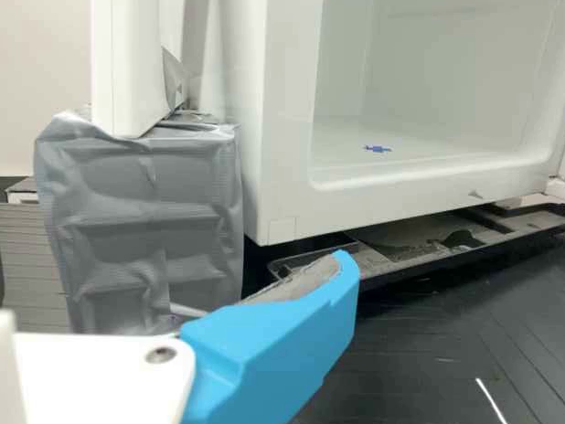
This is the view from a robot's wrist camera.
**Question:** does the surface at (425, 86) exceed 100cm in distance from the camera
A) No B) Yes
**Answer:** A

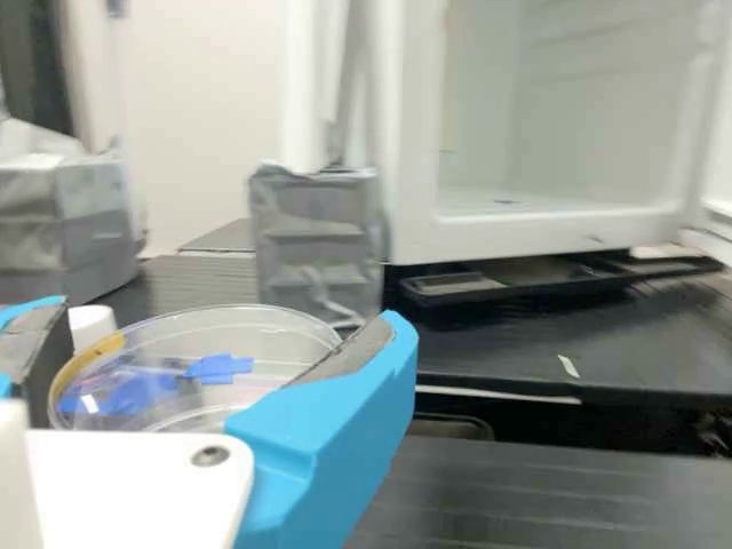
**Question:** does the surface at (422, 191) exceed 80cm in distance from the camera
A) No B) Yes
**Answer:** A

